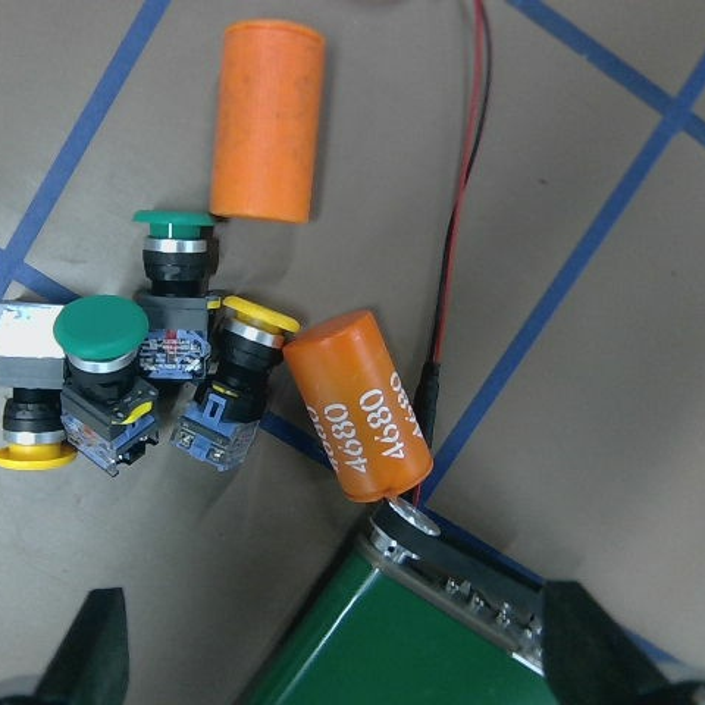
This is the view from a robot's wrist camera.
Along the camera's viewing axis, the green-capped button located at (97, 329) is 27.7 cm out.
Looking through the camera, the plain orange cylinder located at (273, 58) is about 28.2 cm away.
Compared with the jaws, the green-capped button located at (97, 329) is off to the left.
